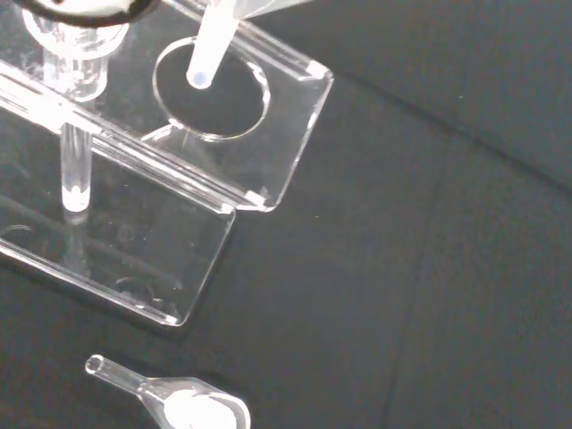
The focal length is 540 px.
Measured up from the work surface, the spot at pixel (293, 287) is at 0 mm.
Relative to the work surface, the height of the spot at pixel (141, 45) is 184 mm.
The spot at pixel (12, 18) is 183 mm above the work surface.
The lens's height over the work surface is 366 mm.
